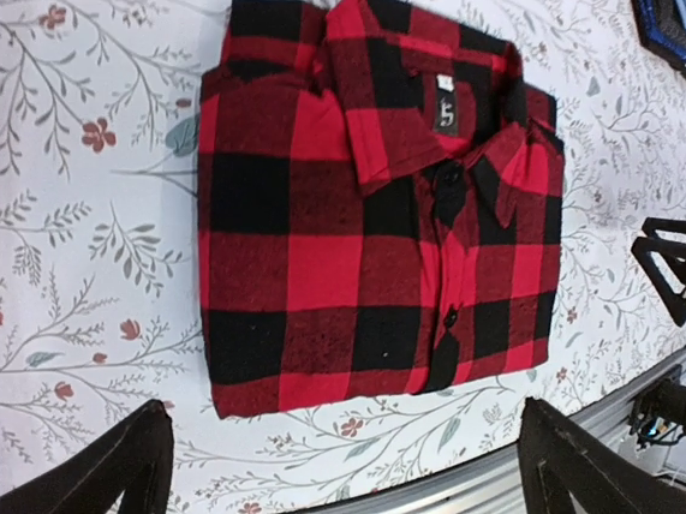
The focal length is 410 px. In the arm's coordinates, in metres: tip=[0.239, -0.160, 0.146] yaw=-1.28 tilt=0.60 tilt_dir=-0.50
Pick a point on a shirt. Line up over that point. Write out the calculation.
Shirt: pixel (381, 159)
Where the gripper would land: (250, 322)
Offset right in the picture ~ 0.066 m
Offset up in the picture ~ 0.078 m
Picture right, in the arm's axes = (cos(yaw), sin(yaw)) = (cos(-1.28), sin(-1.28)) = (0.287, -0.958)
Picture up, in the arm's axes = (-sin(yaw), cos(yaw)) = (0.958, 0.287)
Move = offset right * picture right + offset up * picture up = 0.066 * (0.287, -0.958) + 0.078 * (0.958, 0.287) = (0.094, -0.041) m
New position = tip + move = (0.239, -0.160) + (0.094, -0.041) = (0.333, -0.201) m
Length of the move = sqrt(0.094**2 + (-0.041)**2) = 0.103 m
Lined up before the move (within 0.02 m)? 0.103 >= 0.02, so no
